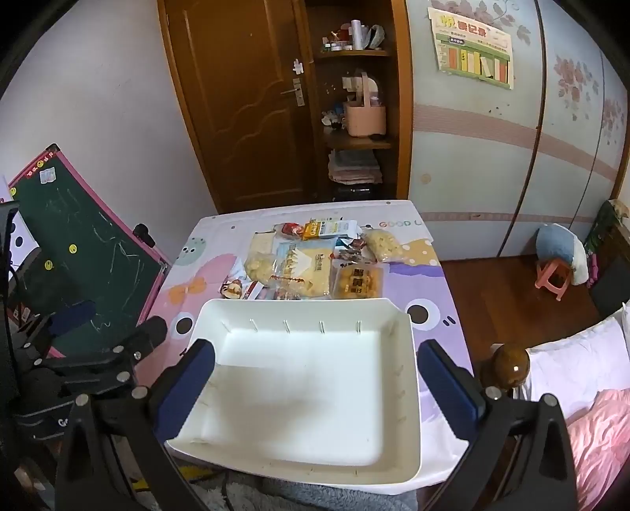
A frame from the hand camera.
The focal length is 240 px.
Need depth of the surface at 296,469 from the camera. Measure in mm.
Approximately 240 mm.
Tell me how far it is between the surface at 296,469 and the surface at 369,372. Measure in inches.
About 7.2 in.
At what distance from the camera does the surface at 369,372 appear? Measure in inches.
Its depth is about 13.4 in.
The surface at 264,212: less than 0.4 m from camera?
no
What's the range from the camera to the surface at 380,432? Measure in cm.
27.3 cm, roughly.
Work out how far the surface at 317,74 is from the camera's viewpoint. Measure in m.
1.073 m or so.
